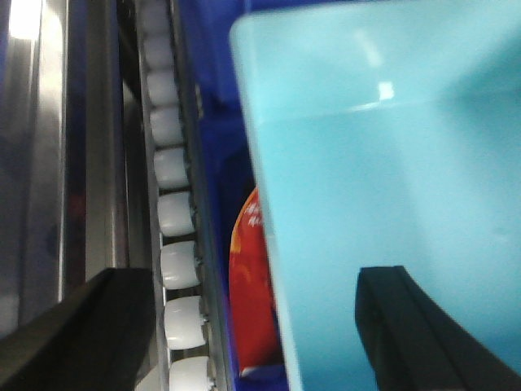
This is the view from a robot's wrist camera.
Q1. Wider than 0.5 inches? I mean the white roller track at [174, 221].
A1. Yes

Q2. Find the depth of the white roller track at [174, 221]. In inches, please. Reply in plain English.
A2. The camera is separated from the white roller track at [174, 221] by 11.5 inches.

